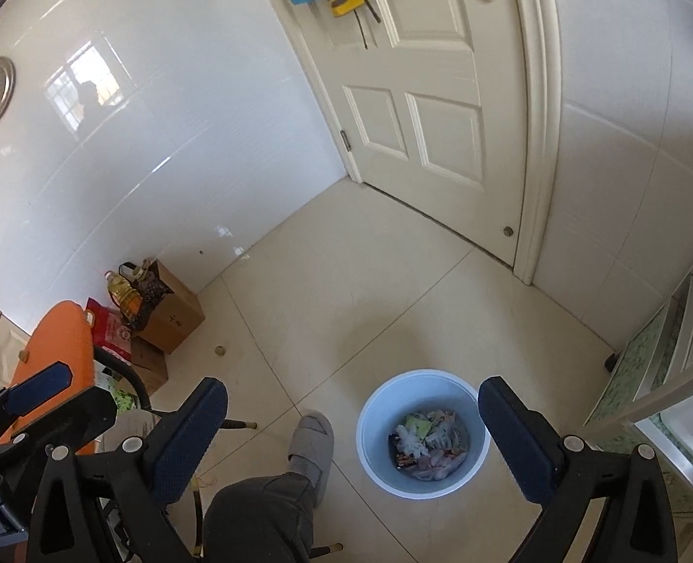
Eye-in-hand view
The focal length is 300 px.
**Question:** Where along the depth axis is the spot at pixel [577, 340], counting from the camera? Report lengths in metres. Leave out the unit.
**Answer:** 0.704

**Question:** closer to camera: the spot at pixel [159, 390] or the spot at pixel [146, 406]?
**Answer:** spot at pixel [146, 406]

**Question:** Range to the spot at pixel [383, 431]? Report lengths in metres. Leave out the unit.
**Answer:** 0.646

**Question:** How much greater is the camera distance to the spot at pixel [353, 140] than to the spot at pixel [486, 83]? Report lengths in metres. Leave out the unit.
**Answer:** 0.713

